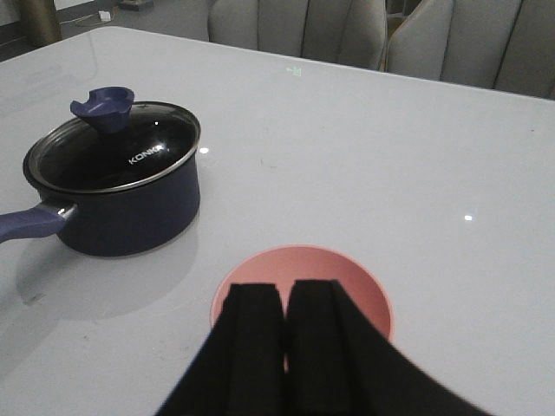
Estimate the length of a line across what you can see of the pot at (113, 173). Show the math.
Real size ≈ 17.3 cm
Edges: (93, 255), (116, 87)
Apparent size = √((116 - 93)² + (255 - 87)²) = 170 px
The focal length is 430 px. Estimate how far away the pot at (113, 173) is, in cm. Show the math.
Depth = focal length × real size / apparent size = 430 × 17.3 / 170 = 43.8 cm
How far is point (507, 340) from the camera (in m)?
0.363
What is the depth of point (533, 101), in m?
0.738
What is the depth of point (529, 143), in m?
0.625
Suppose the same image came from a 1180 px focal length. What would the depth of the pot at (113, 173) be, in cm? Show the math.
Depth = focal length × real size / apparent size = 1180 × 17.3 / 170 = 120.1 cm
